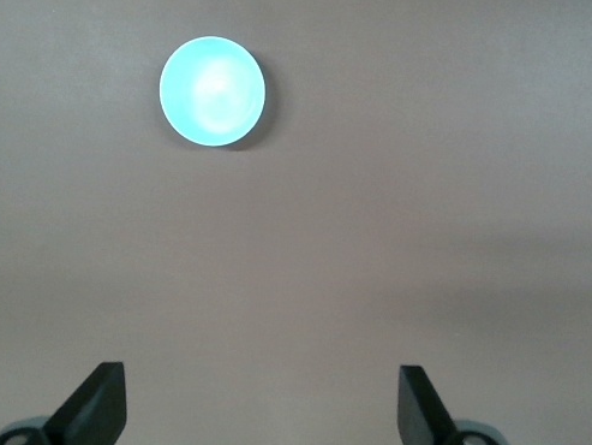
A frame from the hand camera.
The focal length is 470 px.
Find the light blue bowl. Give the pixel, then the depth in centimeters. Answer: (213, 89), 54.9cm
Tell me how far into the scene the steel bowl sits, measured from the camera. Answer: I'd need a view that shows the steel bowl, and this one doesn't.
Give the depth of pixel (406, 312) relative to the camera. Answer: The camera sees pixel (406, 312) at a depth of 60.2cm.
